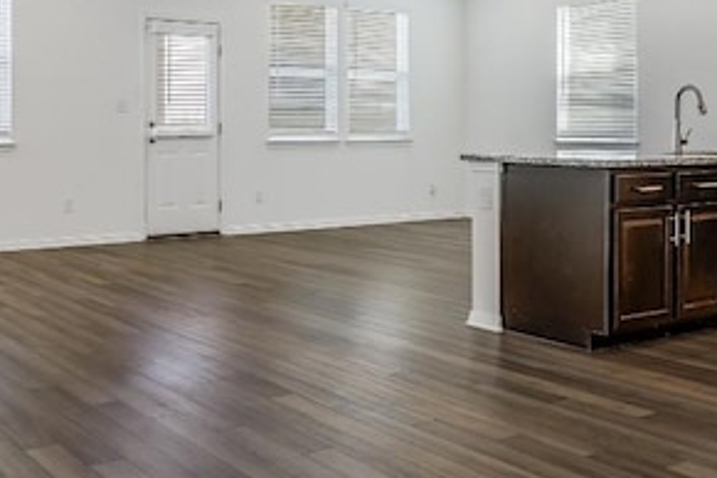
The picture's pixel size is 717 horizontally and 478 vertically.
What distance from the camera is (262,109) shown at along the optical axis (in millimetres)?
9225

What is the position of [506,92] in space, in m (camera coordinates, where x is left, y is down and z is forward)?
(-1.62, -1.67, 10.57)

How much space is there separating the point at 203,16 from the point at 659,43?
4356 mm

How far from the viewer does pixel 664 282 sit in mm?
5070

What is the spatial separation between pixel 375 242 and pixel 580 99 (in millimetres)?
2870

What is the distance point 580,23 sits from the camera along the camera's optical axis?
983cm

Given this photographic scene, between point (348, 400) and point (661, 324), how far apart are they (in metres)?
2.06

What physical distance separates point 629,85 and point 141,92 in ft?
15.8

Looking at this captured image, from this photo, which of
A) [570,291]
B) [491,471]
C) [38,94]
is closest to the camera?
[491,471]

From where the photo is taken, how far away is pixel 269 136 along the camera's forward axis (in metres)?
9.30

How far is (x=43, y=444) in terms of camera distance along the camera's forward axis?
122 inches

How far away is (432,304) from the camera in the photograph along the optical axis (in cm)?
581

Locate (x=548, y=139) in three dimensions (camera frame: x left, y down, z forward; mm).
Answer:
(-1991, -1102, 10234)

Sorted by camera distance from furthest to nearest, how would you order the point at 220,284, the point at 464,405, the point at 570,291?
the point at 220,284 → the point at 570,291 → the point at 464,405

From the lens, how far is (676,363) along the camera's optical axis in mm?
4652

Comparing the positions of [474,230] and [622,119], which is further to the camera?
[622,119]

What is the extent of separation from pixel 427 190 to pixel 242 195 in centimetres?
259

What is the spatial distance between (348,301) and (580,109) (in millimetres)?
5037

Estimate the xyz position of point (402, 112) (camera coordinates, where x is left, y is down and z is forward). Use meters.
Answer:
(-0.48, -1.46, 10.51)

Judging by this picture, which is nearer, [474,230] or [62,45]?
[474,230]

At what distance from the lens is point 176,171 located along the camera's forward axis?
8605 millimetres

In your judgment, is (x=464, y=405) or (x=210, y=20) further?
(x=210, y=20)

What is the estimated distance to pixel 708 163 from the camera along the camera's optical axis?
5.27 m
